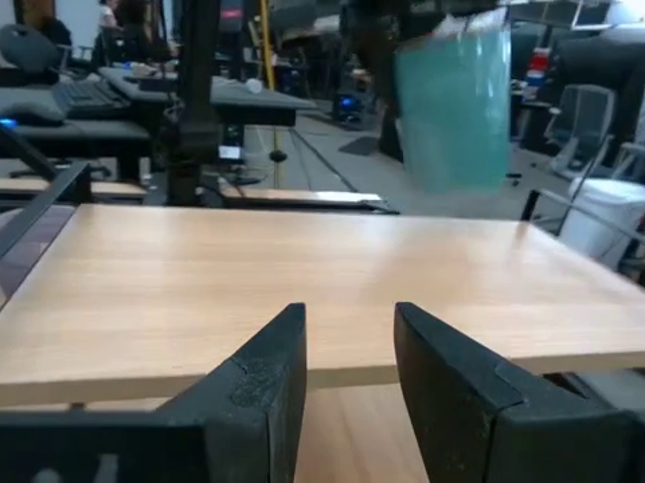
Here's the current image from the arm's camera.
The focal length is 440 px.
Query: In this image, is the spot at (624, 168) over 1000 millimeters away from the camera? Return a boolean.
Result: true
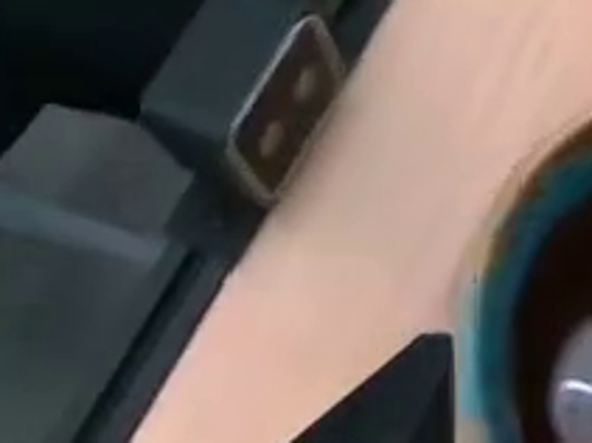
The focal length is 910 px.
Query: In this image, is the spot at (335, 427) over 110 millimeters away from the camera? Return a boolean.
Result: false
